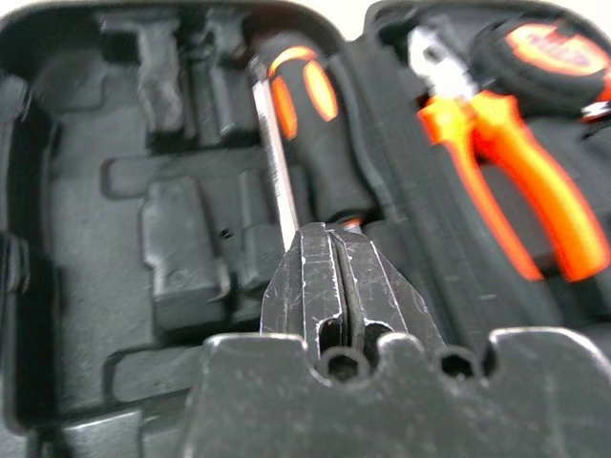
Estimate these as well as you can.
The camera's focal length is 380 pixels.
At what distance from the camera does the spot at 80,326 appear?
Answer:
0.111 metres
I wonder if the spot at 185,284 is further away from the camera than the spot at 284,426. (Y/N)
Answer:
Y
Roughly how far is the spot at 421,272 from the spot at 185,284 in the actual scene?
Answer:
0.073 metres
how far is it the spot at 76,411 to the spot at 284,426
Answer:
0.091 metres
